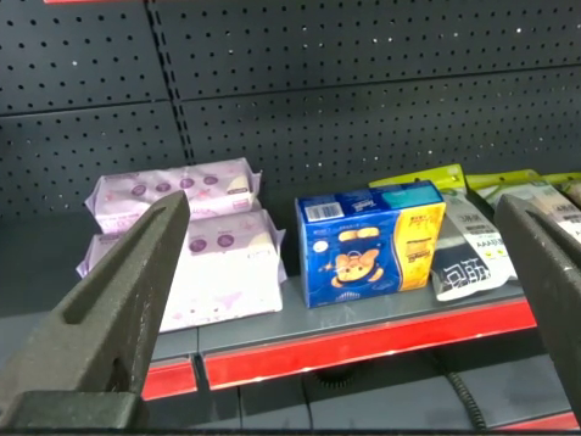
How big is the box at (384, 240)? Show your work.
Actual span ≈ 16.1 cm
Opposite edges: (301, 253), (437, 232)
Span in pixels = sqrt((437 - 301)^2 + (253 - 232)^2) = 138 px
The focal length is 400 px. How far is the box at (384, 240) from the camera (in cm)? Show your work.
Distance from the camera = focal length * actual span / span in pixels = 400 * 16.1 / 138 = 46.7 cm
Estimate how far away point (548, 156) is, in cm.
71.8
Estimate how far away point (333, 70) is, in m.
0.56
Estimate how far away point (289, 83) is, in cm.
56.3
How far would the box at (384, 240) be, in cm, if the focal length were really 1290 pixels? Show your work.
Distance from the camera = focal length * actual span / span in pixels = 1290 * 16.1 / 138 = 150.5 cm
